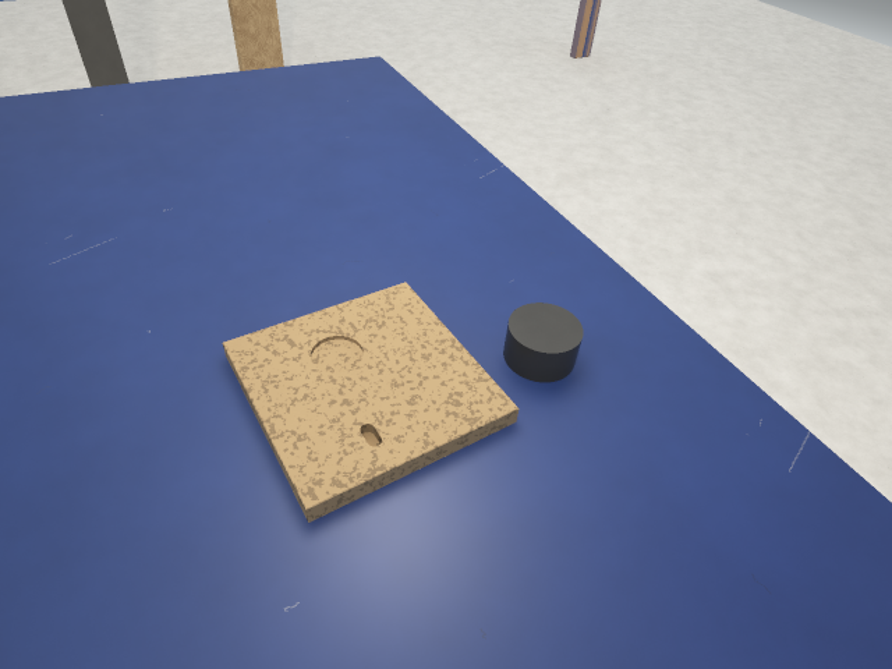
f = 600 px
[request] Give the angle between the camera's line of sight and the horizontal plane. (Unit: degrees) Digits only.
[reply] 43
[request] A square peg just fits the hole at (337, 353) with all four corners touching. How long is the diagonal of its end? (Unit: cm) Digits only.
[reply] 3.2
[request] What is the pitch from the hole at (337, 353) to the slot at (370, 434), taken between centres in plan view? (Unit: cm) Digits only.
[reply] 6.6
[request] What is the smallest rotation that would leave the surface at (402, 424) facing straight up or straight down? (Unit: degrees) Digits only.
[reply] 0
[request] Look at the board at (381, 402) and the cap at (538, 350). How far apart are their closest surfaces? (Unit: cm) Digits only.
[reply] 2.3
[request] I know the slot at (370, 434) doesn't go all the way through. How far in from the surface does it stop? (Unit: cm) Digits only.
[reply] 0.7
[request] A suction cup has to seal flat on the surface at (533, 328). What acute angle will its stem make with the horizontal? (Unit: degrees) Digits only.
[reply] 90
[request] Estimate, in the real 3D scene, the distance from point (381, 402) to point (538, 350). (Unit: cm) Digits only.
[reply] 9.8
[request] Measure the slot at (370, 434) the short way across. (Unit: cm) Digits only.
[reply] 0.8
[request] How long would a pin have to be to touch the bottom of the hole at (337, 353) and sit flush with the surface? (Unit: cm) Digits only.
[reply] 0.3
